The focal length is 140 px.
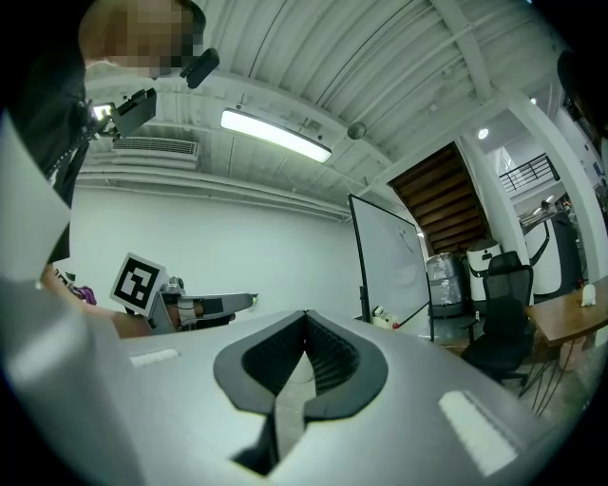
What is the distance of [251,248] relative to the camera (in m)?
2.194

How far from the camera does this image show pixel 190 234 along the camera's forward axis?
5.923 feet

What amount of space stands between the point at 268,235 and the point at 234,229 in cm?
57.3

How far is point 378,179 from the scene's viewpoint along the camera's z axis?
2.007 m

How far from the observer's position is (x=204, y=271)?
1.766 m

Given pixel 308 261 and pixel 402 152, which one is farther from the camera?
pixel 308 261

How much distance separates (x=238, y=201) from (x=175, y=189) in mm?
1133

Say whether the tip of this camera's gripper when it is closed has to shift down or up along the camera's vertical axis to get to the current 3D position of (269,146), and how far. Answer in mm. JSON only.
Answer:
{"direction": "up", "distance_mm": 1303}

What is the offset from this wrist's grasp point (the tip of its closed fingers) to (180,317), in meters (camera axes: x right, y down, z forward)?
(-0.142, 0.038, 0.021)

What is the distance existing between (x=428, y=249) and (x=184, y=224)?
181.98 inches

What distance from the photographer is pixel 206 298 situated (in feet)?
0.495

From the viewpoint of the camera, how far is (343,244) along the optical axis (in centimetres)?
320.0

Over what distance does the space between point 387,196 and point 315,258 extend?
1826mm

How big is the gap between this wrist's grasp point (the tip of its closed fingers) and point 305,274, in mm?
2450

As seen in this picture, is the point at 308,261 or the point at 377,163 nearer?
the point at 377,163

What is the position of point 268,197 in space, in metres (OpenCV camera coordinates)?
(-0.584, -0.703, 2.207)

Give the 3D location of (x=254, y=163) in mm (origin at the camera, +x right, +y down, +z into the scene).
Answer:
(-749, -1155, 1906)

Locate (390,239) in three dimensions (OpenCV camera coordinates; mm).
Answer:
(654, -15, 995)

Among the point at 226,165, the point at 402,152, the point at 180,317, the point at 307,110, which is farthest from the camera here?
the point at 226,165

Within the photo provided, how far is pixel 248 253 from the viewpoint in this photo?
2144 mm

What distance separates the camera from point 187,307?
136 mm

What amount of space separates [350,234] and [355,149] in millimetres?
2047

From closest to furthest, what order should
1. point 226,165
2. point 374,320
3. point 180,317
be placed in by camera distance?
point 180,317, point 374,320, point 226,165

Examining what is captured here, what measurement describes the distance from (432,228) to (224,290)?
387.6cm

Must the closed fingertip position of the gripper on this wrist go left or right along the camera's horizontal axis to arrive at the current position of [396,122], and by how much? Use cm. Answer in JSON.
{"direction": "right", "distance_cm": 113.2}

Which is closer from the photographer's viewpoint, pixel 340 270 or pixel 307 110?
pixel 307 110

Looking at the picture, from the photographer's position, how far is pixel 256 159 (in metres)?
1.841
